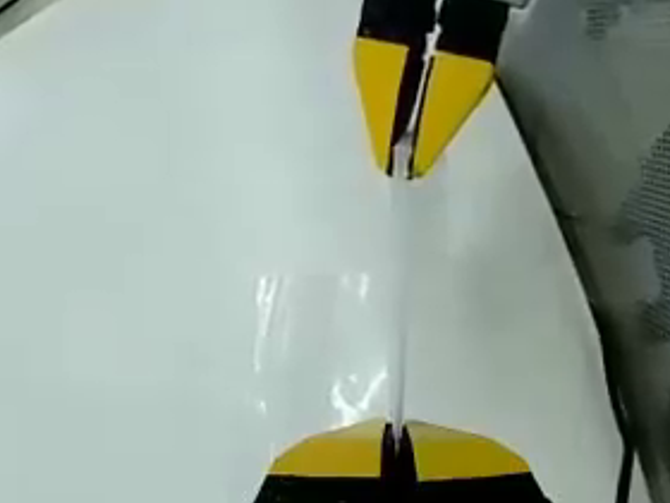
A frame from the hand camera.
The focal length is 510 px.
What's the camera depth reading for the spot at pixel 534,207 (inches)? ~11.5 inches
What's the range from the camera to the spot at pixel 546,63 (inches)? ~11.9 inches
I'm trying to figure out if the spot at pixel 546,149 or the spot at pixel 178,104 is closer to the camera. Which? The spot at pixel 546,149
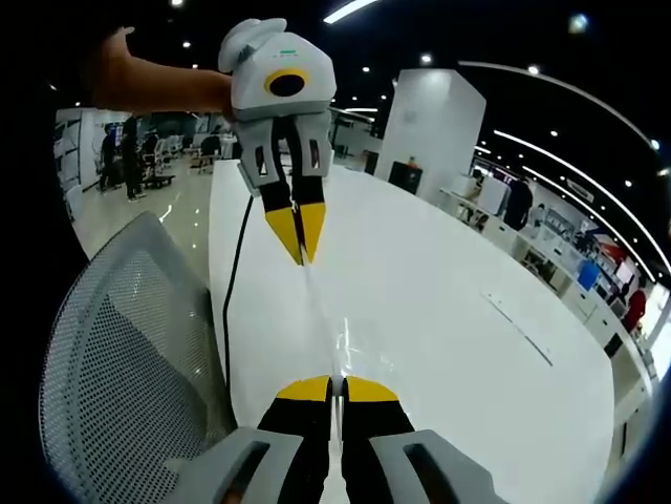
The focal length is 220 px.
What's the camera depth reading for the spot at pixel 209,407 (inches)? ~7.3 inches
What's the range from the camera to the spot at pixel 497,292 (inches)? ~20.5 inches
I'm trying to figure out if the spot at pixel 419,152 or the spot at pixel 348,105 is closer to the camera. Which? The spot at pixel 419,152
